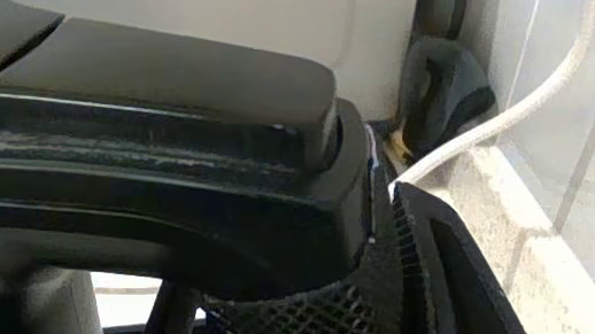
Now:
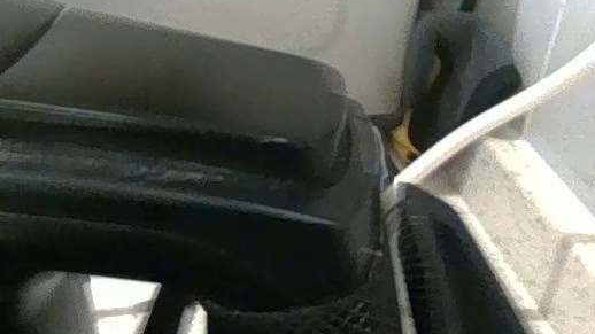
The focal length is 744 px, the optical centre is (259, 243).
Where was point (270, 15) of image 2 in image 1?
[287, 42]
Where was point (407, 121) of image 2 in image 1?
[402, 127]
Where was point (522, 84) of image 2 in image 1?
[496, 102]
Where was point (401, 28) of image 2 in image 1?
[398, 47]
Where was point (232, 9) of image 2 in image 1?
[255, 39]
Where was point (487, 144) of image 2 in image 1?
[468, 151]
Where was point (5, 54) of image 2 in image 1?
on the gripper
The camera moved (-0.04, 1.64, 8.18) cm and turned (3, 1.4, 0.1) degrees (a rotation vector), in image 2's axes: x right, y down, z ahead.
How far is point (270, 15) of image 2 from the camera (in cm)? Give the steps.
Match in image 1: (287, 42)
Lens distortion: small
Corrected for the turn = (287, 42) rotated by (-3, -1.4, -0.1) degrees = (268, 83)
Parallax in y = 83 - 15 = 68 px
Pixels from centre = 83 - 243 = -160 px
Depth = (focal length · move down - pixels from centre · move ahead) / parallax = (744 · 1.64 - (-160) · 8.18) / 68 = (1220.16 - (-1308.8)) / 68 = 2528.96 / 68 = 37.2 cm
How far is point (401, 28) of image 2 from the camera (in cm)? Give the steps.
Match in image 1: (398, 47)
Lens distortion: small
Corrected for the turn = (398, 47) rotated by (-3, -1.4, -0.1) degrees = (377, 89)
Parallax in y = 89 - 28 = 61 px
Pixels from centre = 89 - 243 = -154 px
Depth = (focal length · move down - pixels from centre · move ahead) / parallax = (744 · 1.64 - (-154) · 8.18) / 61 = (1220.16 - (-1259.72)) / 61 = 2479.88 / 61 = 40.7 cm
